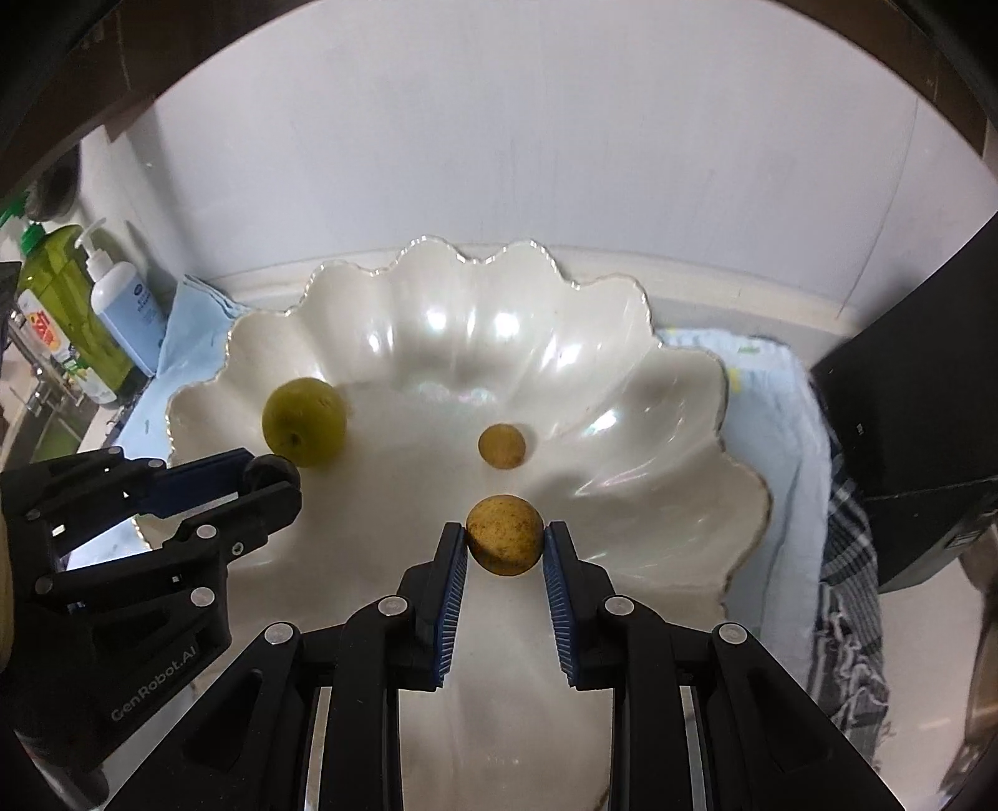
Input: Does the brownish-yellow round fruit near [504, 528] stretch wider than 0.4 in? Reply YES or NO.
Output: YES.
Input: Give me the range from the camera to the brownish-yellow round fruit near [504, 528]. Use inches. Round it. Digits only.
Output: 4
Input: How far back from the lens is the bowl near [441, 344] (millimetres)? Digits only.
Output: 223
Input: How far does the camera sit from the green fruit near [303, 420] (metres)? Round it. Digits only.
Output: 0.17
